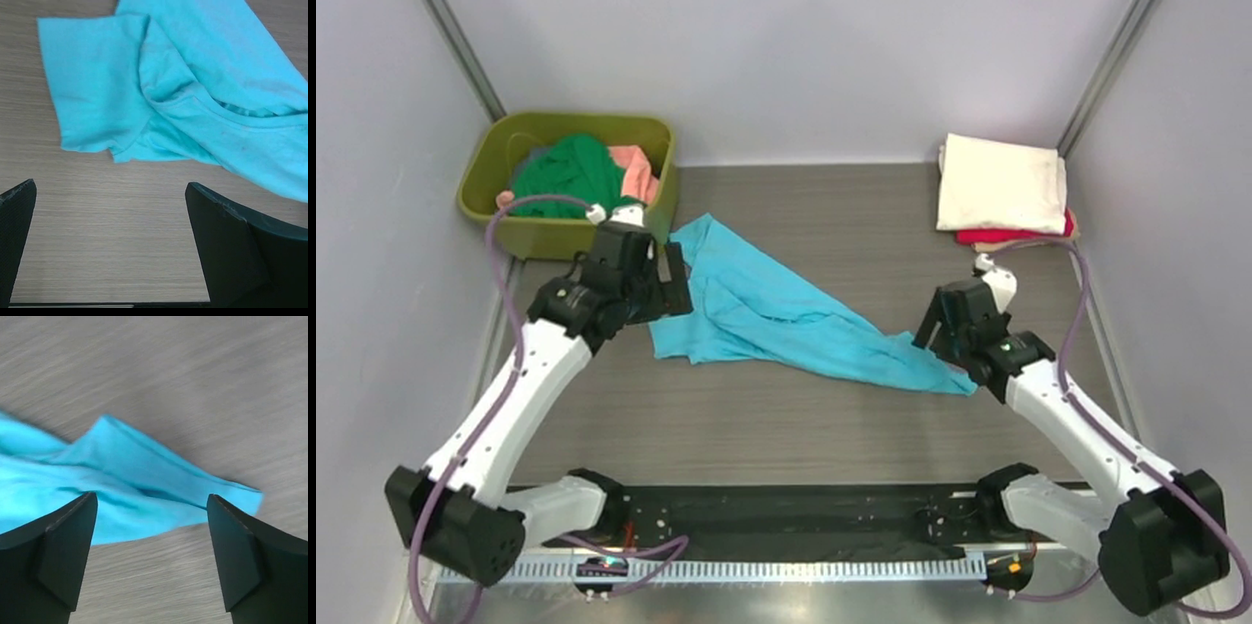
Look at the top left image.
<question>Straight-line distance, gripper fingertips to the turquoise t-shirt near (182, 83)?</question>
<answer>21.9 cm.</answer>
